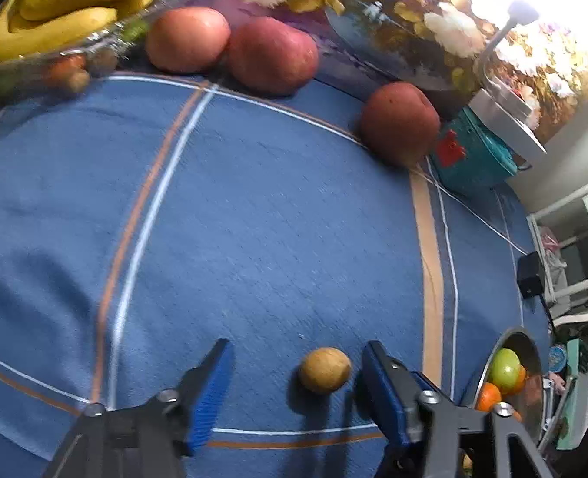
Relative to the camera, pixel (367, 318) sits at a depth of 16 cm.
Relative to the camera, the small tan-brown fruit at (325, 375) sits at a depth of 11 cm.
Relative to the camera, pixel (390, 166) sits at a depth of 23 cm.
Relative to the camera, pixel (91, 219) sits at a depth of 12 cm.
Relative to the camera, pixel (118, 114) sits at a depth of 15 cm.
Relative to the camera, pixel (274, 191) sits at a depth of 17 cm.
